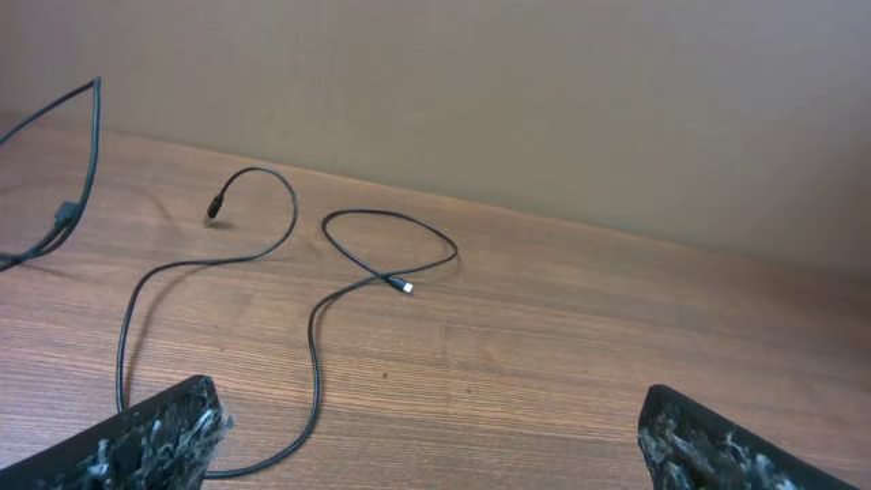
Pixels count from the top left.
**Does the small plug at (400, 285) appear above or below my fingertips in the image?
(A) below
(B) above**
(B)

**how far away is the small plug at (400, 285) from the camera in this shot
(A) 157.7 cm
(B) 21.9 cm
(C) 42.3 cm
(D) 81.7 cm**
(C)

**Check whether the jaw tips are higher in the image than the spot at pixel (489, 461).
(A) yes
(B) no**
(A)

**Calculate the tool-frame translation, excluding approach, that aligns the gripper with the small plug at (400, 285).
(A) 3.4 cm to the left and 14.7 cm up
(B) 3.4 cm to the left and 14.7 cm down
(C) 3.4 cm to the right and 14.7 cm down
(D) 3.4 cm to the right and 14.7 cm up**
(B)

